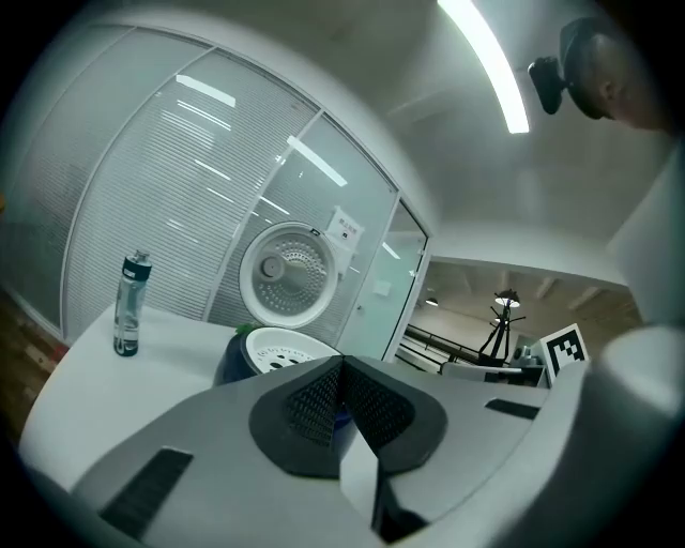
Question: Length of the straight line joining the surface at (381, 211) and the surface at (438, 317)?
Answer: 4.52 metres

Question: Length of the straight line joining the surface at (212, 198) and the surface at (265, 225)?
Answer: 0.36 metres

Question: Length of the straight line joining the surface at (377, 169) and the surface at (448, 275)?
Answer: 3.45 metres

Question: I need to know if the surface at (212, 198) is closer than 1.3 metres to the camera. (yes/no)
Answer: yes

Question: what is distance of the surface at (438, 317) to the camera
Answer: 4.60 metres

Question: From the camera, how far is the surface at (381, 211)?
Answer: 1.52 metres

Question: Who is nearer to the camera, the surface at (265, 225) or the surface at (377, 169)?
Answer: the surface at (265, 225)

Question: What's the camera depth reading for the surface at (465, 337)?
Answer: 3.83 metres

